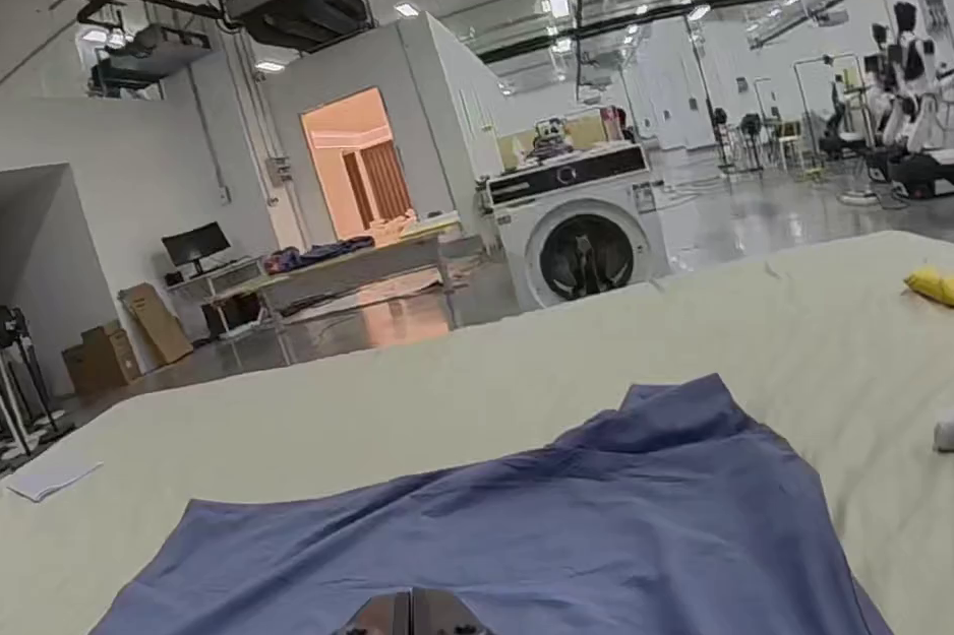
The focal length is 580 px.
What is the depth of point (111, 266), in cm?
534.3
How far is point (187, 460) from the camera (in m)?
0.88
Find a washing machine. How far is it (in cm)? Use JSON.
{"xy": [580, 228], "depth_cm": 212.3}
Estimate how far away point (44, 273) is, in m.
5.42
